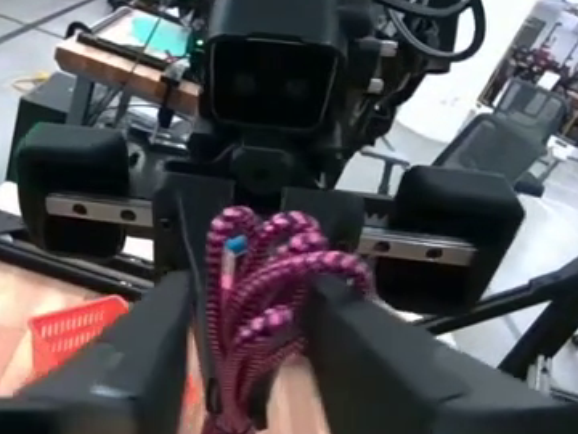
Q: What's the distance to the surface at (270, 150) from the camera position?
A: Maybe 8.0 inches.
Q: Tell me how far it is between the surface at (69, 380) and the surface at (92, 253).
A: 6.8 inches
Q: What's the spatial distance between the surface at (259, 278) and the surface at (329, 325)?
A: Straight line: 0.9 inches.
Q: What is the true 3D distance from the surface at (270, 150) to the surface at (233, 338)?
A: roughly 4.1 inches
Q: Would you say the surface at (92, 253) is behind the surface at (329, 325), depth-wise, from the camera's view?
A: Yes
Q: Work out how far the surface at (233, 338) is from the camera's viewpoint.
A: Estimated at 4.5 inches.
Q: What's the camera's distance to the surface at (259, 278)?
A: Somewhere near 4.3 inches.
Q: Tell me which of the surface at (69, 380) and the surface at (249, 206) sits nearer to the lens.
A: That's the surface at (69, 380).
